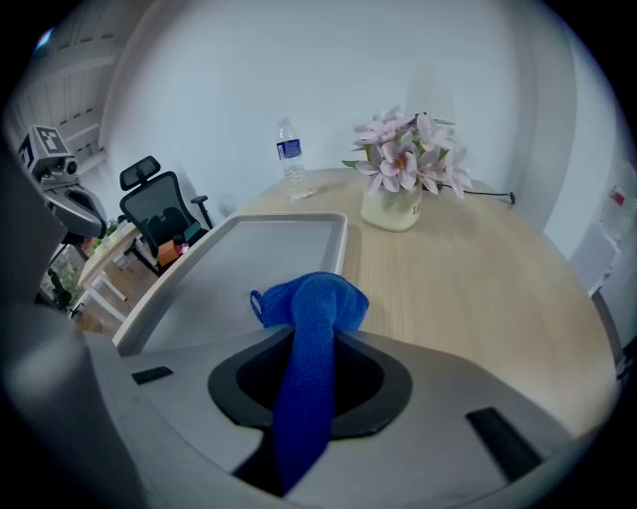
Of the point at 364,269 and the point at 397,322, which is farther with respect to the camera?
the point at 364,269

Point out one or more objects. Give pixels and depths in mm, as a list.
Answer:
- tray (250, 259): 221 mm
- cloth (311, 303): 101 mm

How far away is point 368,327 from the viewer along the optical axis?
0.14 meters

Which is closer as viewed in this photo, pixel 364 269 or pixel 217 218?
pixel 364 269

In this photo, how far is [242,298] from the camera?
0.17m

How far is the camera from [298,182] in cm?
39.6

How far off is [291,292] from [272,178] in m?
0.92

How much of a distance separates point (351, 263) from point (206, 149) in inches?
50.99

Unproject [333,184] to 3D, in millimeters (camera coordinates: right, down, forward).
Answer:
(63, -240, 488)

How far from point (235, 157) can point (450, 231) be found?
1142 millimetres

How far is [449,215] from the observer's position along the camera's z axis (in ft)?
0.88

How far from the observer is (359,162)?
0.20 meters

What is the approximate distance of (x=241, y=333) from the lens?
0.443 feet

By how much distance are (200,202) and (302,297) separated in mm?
1131

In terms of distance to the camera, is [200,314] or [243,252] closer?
[200,314]

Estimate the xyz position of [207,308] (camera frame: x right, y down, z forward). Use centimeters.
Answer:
(-13.9, 7.1, 16.2)

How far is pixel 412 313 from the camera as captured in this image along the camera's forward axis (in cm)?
13.7

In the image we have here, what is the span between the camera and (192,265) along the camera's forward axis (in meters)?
0.23
